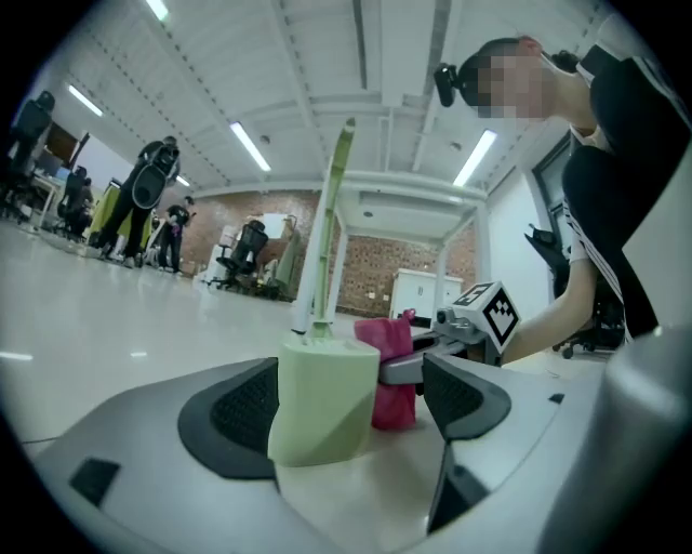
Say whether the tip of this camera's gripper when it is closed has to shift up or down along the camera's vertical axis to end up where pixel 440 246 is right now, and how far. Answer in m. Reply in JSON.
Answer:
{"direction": "up", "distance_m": 0.277}

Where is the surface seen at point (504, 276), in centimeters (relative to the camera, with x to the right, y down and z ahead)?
(254.7, 0.3, 216.9)

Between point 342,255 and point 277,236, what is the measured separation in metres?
2.012

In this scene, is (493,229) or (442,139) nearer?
(442,139)

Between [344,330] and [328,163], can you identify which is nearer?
[344,330]

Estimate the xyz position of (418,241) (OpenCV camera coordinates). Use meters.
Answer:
(0.491, -0.257, 1.155)

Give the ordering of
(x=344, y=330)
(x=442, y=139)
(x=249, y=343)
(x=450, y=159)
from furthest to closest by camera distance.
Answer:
(x=450, y=159)
(x=442, y=139)
(x=344, y=330)
(x=249, y=343)

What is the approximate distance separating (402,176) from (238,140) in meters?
3.876

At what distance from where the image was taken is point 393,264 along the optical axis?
9.439ft

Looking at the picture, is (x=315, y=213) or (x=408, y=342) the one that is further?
(x=315, y=213)

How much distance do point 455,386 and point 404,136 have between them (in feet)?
10.754

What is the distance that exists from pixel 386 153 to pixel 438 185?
2.369 m

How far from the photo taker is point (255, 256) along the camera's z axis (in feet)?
7.611

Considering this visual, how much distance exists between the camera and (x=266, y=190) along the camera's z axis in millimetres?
3458

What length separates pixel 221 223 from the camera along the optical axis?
11.130 feet

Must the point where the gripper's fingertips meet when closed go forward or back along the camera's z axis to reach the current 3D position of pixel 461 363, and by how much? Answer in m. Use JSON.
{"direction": "back", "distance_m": 0.031}

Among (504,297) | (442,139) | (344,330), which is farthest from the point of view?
(442,139)

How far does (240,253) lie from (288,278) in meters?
0.810

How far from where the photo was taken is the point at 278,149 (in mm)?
2701

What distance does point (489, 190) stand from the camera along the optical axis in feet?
8.197

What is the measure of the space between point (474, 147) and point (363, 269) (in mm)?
2918

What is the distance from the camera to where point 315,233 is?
0.675m

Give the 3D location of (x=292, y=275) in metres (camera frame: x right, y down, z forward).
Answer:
(-1.038, -0.016, 2.707)

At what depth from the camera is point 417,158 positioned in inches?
93.88

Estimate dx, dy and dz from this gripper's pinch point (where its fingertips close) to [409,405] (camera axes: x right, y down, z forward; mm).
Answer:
(59, 101, 50)

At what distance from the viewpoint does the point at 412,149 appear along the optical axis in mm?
2382

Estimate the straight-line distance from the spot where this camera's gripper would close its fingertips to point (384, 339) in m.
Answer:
0.070
